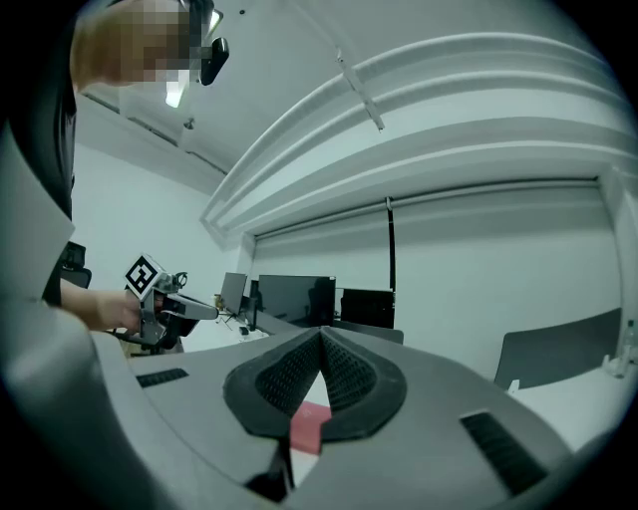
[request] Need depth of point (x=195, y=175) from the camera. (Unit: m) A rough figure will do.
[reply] ~1.97 m
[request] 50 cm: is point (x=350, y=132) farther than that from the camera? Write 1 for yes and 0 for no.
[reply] 1
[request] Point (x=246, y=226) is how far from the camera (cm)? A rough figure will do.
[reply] ~191 cm
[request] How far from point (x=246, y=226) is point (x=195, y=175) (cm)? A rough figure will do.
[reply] ~151 cm
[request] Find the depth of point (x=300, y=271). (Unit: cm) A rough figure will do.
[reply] ~139 cm
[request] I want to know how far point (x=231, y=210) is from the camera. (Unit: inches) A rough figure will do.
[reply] ~89 in
